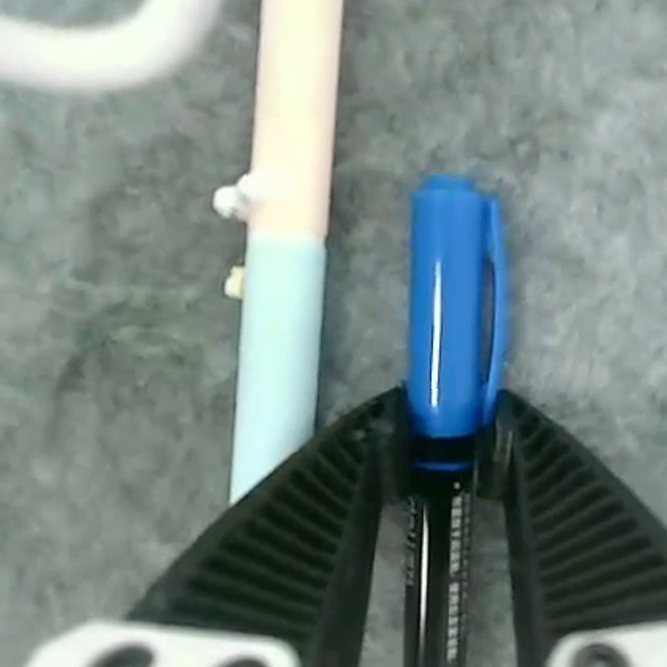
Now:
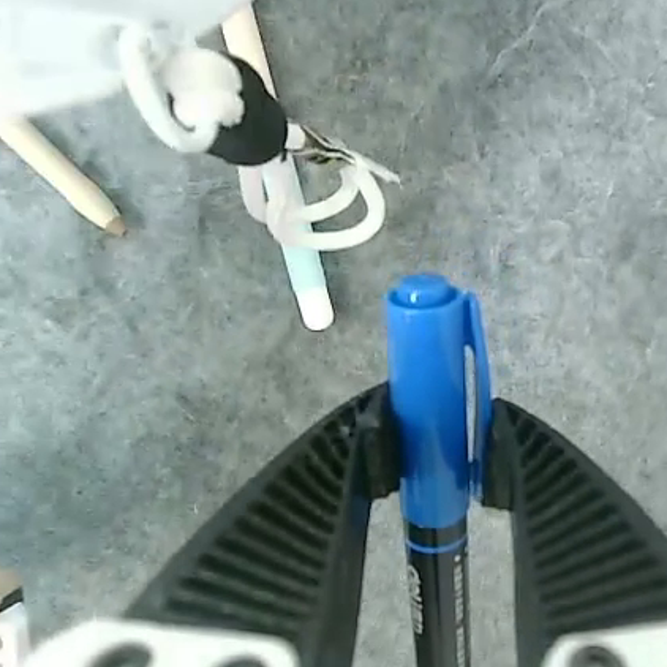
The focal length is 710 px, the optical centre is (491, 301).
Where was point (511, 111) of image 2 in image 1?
out of view
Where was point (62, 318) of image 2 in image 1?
out of view
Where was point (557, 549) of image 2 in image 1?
on the gripper
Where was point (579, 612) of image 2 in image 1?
on the gripper
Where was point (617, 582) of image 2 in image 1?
on the gripper
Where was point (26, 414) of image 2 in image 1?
out of view
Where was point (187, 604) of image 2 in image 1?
on the gripper
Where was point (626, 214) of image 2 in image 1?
out of view
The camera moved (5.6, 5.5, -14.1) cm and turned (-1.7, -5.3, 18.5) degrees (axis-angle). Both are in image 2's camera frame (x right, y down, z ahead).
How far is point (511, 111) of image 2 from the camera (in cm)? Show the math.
In image 1: out of view, so can't triangulate
Estimated depth ~ 26.1 cm
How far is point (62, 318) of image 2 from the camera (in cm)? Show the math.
In image 1: out of view, so can't triangulate
Estimated depth ~ 26.5 cm
